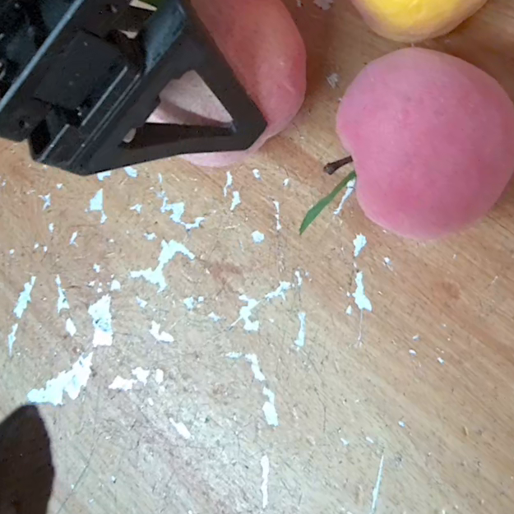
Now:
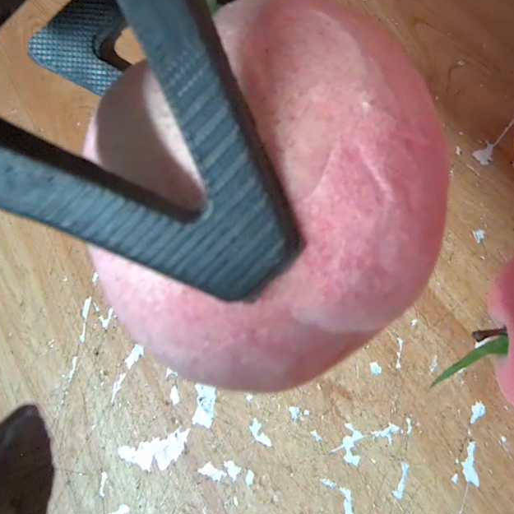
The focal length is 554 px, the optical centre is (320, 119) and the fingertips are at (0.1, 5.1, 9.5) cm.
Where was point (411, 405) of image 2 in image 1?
[298, 259]
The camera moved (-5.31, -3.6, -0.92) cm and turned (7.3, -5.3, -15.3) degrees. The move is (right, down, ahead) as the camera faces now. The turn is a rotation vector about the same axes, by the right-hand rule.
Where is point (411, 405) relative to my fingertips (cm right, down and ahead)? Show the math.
In image 1: (298, 259)
Lens distortion: small
Corrected for the turn = (298, 259) rotated by (-7.3, 5.3, 15.3) degrees = (302, 331)
Parallax in x = 302 − 411 = -109 px
Pixels from centre = 302 − 320 = -18 px
Depth = (focal length × move right − pixels from centre × move ahead) ÷ parallax = (554 × (-5.31) − (-18) × (-0.92)) ÷ (-109) = (-2941.74 − 16.56) ÷ (-109) = -2958.3 ÷ (-109) = 27.1 cm
Right of the camera ≈ 4.5 cm
Down from the camera ≈ 13.1 cm
From the fingertips = (right, down, depth) − fingertips = (4.5, 13.1, 27.1) − (0.1, 5.1, 9.5) = (4.4, 8.0, 17.6) cm
Between the fingers? no
